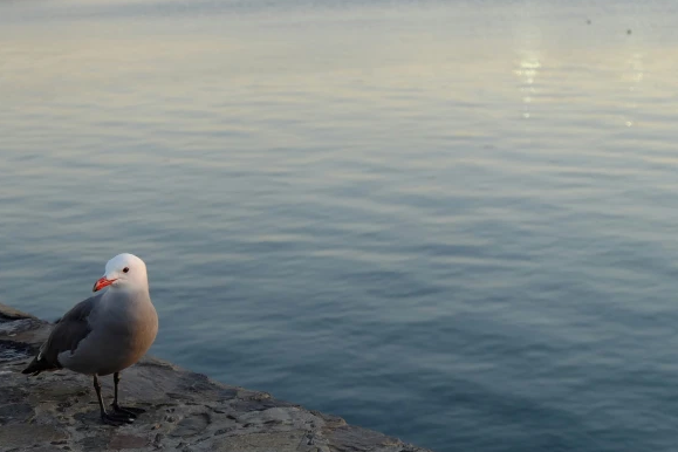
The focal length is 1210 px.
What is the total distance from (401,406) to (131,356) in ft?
8.85

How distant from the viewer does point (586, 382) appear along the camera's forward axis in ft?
26.1

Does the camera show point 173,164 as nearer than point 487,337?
No

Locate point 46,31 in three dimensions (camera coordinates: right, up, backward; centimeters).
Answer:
(-934, 622, -3842)

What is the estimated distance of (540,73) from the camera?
2322 centimetres

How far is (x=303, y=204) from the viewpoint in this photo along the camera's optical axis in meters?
12.8

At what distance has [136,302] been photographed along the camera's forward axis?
5345mm

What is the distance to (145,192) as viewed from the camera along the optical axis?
44.8 feet

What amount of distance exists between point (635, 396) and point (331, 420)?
2.74 meters

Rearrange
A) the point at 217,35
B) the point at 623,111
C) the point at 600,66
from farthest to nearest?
the point at 217,35
the point at 600,66
the point at 623,111

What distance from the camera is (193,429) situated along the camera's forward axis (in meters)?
5.56

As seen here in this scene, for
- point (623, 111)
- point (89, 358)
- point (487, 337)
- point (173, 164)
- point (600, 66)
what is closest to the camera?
point (89, 358)

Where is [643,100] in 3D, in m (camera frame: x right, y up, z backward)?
(4.83, 2.00, -19.15)

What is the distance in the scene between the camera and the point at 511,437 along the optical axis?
7.29 metres

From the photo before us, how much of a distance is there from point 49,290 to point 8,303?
418 mm

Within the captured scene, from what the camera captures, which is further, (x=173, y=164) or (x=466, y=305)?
(x=173, y=164)

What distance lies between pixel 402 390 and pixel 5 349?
8.68ft

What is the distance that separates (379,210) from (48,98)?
1118 centimetres

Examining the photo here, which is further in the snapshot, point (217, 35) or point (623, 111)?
point (217, 35)

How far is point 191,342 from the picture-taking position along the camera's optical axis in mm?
9000

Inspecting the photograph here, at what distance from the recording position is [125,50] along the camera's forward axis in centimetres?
3081

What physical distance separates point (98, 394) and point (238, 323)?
373 cm

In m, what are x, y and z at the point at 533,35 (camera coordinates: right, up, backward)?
(5.05, 4.94, -31.34)
